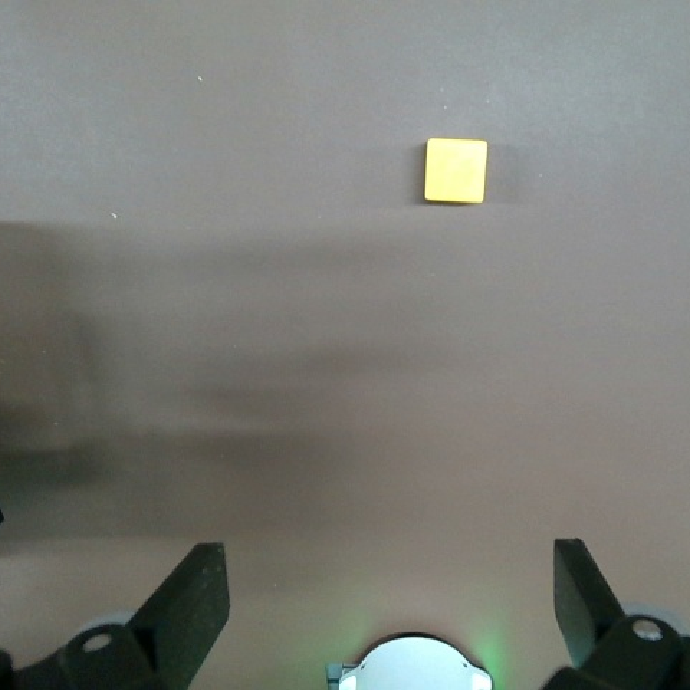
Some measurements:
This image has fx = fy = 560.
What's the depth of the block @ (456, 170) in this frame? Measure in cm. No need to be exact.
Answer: 46 centimeters
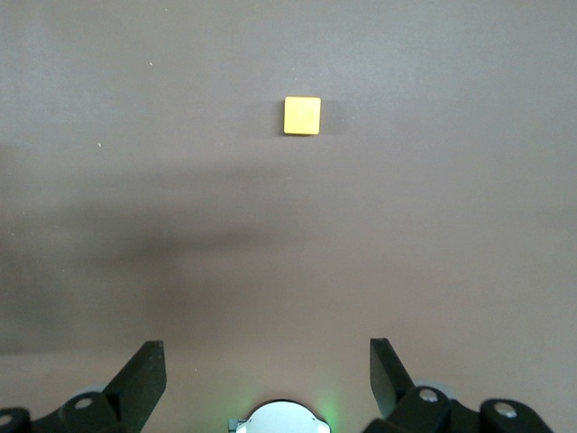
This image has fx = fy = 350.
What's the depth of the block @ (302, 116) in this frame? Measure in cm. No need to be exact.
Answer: 49 centimeters
